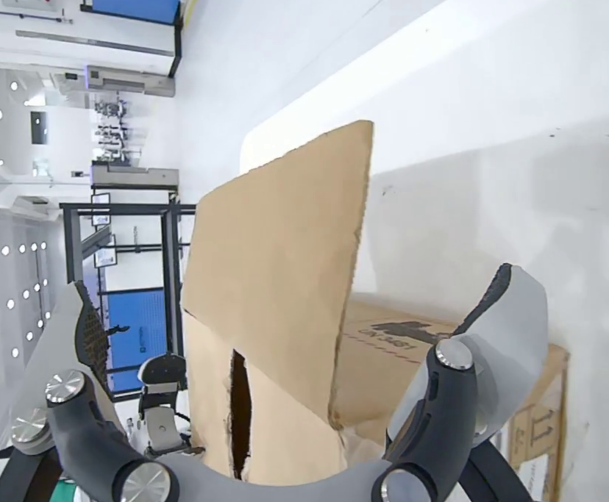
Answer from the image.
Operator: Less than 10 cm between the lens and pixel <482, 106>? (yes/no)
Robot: no
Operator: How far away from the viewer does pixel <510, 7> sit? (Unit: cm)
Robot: about 21.8 cm
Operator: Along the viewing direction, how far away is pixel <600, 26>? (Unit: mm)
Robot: about 178 mm
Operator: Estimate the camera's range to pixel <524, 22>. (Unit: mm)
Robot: about 212 mm
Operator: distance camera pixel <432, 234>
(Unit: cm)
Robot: about 28.7 cm
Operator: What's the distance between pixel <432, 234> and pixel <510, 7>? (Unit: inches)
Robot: about 6.3 in
